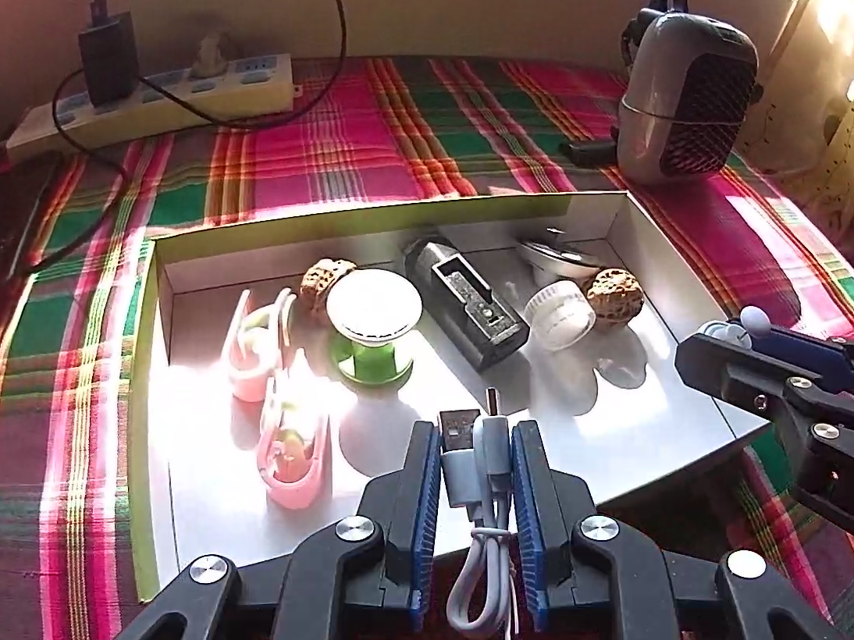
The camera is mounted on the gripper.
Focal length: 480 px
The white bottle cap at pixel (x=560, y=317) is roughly 2.8 cm across.
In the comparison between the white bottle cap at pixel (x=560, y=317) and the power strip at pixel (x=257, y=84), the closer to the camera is the white bottle cap.
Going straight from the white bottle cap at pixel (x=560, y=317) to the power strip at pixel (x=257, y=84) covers 28.3 cm.
